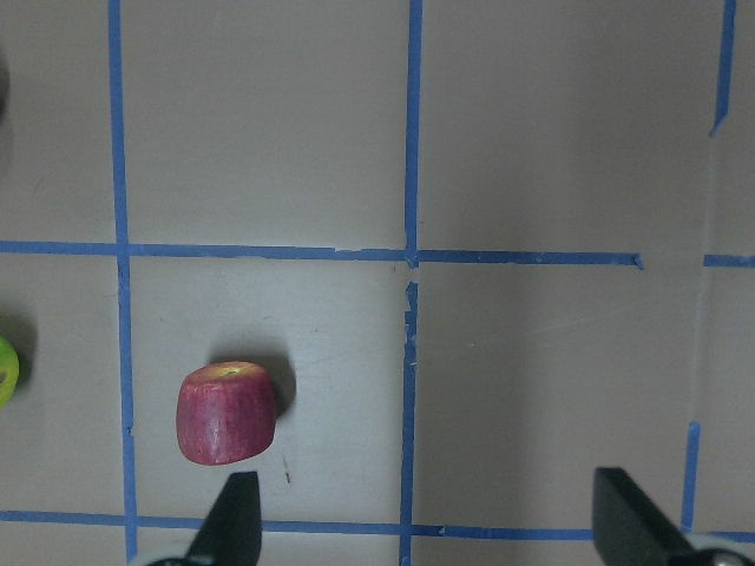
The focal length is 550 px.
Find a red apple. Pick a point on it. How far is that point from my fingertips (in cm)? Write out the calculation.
Where the fingertips would meet: at (423, 481), depth ≈ 16.0 cm
Red apple: at (227, 400), depth ≈ 39.8 cm
Ahead = object depth - fingertip depth = 39.8 - 16.0 = 23.8 cm
Right of the fingertips ≈ -12.4 cm
Down from the fingertips ≈ 2.6 cm
Straight-line distance = √(ahead² + right² + down²) = √(23.8² + (-12.4)² + 2.6²) = 27.0 cm
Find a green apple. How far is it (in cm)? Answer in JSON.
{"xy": [8, 360], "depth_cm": 44.4}
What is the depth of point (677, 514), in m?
0.47
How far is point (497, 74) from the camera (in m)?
0.43
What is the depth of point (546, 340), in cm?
45.2
